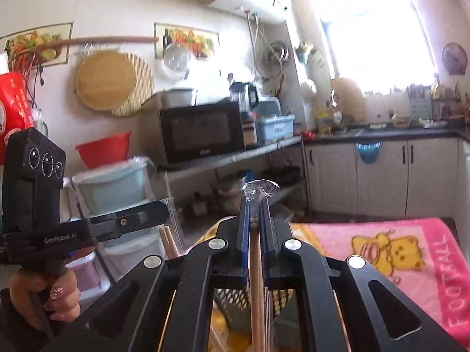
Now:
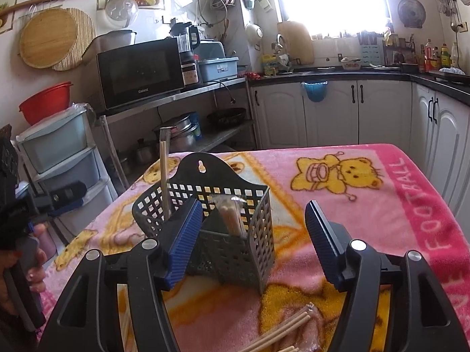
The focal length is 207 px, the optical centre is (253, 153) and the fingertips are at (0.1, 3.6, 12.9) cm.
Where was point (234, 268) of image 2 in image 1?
[294, 341]
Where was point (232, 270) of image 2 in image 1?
[292, 342]
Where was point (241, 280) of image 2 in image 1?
[298, 350]
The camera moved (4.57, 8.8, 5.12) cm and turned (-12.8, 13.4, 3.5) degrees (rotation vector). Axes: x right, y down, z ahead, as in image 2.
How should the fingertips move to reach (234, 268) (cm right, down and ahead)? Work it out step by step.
Same point in image 1: (294, 341)
Lens distortion: too large to triangulate
Depth ~ 21.2 cm
Right of the camera ~ -2.2 cm
Down from the camera ~ 13.3 cm
From the fingertips = (right, down, depth) - fingertips = (-2.2, 13.3, 21.2) - (0.1, 3.6, 12.9) = (-2.3, 9.7, 8.3) cm
Between the fingers? no
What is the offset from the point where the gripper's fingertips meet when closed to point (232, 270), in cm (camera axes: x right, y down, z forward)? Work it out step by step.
Same point in image 1: (292, 342)
Lens distortion: too large to triangulate
Depth ~ 21.7 cm
Right of the camera ~ -2.5 cm
Down from the camera ~ 14.0 cm
From the fingertips = (right, down, depth) - fingertips = (-2.5, 14.0, 21.7) - (0.1, 3.6, 12.9) = (-2.6, 10.4, 8.8) cm
Between the fingers? no
